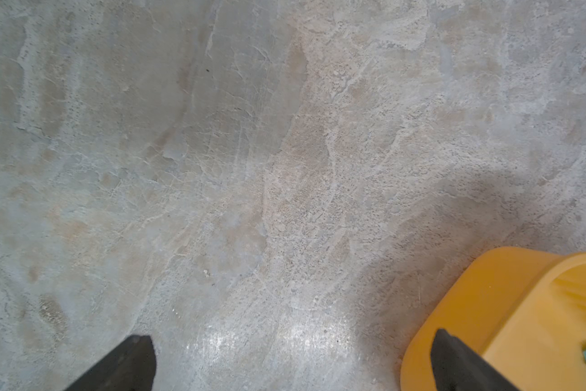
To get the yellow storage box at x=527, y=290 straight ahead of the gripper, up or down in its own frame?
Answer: down
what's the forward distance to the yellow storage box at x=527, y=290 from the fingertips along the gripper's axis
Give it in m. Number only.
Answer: 0.056
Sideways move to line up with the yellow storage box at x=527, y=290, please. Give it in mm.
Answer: right: 125
